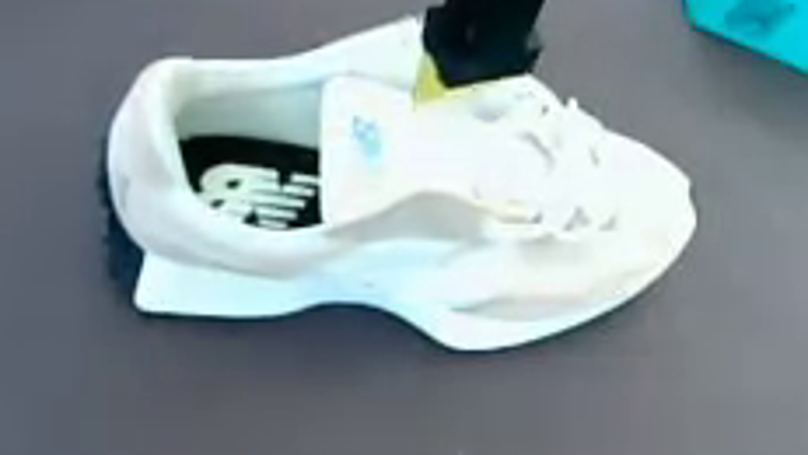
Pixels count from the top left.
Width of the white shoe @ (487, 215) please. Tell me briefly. Close to 12.2 centimetres.
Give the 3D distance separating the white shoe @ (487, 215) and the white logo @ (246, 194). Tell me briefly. I'd say 10.8 centimetres.
